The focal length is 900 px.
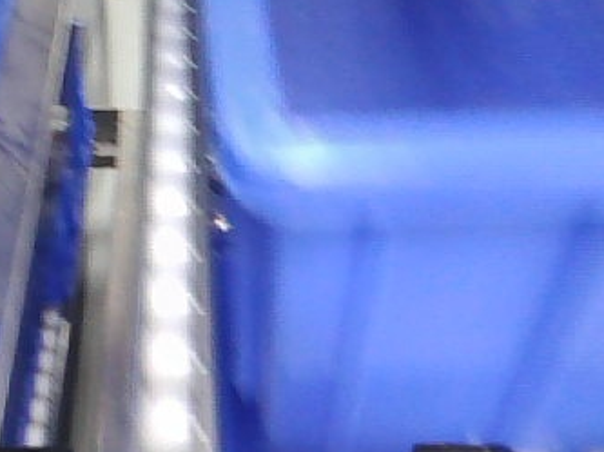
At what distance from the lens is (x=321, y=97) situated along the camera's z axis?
22.21 inches

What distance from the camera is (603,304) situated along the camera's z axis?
0.304 m

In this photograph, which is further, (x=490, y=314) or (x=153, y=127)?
(x=153, y=127)

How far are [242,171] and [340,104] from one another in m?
0.326

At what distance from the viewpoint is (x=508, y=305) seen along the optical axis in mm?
297

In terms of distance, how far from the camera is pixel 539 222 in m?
0.264

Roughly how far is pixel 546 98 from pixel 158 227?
0.851ft

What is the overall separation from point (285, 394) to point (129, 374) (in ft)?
0.256

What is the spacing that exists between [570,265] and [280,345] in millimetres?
99

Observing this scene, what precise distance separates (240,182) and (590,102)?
37.9 centimetres

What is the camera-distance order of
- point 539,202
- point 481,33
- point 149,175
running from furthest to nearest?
point 481,33 > point 149,175 > point 539,202

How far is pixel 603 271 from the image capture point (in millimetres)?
292

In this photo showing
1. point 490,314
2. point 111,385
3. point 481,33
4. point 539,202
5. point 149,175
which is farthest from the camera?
point 481,33

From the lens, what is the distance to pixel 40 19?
0.587m

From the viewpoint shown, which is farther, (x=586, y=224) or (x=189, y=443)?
(x=189, y=443)

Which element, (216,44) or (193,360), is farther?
(193,360)

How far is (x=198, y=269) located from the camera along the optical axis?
0.432 m

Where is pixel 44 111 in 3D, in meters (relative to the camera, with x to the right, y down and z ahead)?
(-0.146, -0.065, 0.505)

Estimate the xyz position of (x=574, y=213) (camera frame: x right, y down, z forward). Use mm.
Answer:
(77, -3, 261)

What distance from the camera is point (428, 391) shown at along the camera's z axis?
32.8 cm

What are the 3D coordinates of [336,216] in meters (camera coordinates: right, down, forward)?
(0.010, -0.003, 0.256)

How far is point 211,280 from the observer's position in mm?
428

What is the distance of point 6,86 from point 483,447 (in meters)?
0.463
